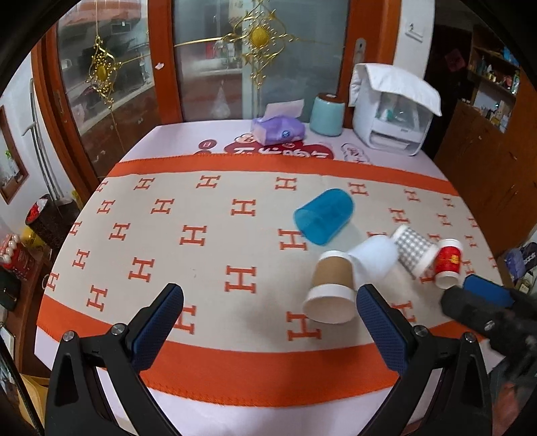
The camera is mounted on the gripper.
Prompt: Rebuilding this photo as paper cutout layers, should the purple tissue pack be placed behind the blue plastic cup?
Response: Yes

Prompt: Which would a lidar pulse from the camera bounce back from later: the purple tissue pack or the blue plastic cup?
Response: The purple tissue pack

